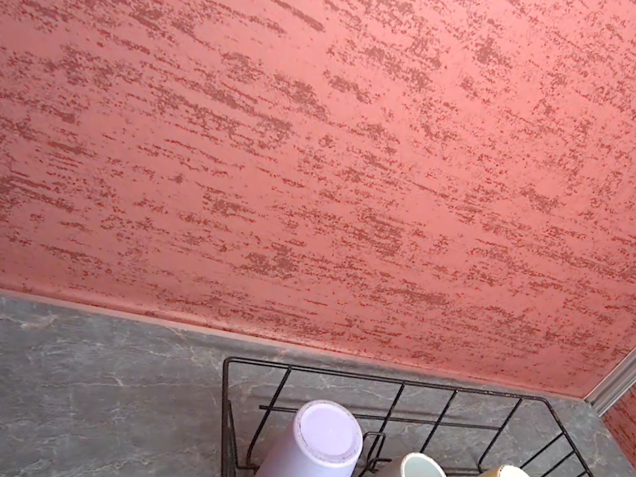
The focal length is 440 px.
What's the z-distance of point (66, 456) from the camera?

Close to 16.6 inches.

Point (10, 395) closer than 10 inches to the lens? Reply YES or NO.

NO

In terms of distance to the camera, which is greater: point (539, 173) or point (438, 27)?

Point (539, 173) is farther.

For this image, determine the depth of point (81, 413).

Maybe 18.0 inches.

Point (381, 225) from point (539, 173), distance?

It's about 8.6 inches.

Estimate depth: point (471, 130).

Approximately 20.4 inches.

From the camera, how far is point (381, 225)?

The camera is 22.7 inches from point (381, 225).

